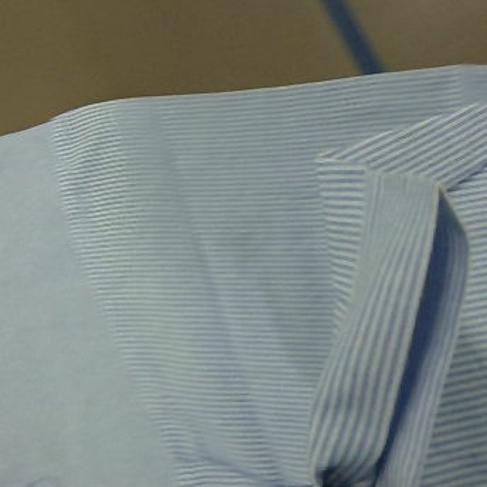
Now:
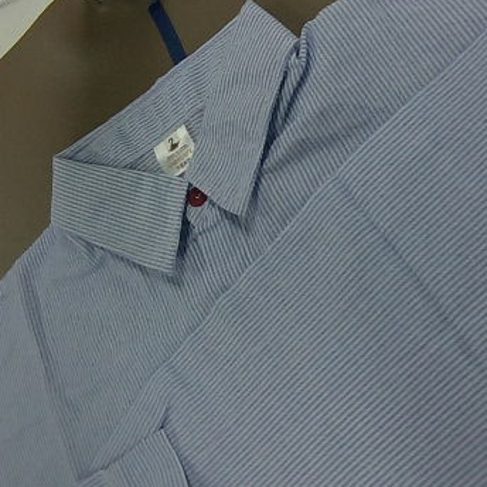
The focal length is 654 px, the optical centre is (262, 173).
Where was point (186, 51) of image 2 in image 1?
out of view
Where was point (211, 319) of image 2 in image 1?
out of view
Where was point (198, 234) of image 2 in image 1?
out of view
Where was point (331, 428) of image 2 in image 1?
out of view
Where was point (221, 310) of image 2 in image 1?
out of view
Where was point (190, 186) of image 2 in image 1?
out of view
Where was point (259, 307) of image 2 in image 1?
out of view
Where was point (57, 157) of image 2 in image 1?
out of view
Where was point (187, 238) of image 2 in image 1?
out of view
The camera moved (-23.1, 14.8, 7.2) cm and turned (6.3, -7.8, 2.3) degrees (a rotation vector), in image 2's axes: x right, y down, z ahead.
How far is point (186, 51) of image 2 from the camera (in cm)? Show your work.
Match in image 1: out of view, so can't triangulate
Estimated depth: about 39.7 cm
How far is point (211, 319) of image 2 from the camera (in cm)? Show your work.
Match in image 1: out of view, so can't triangulate
Estimated depth: about 35.0 cm
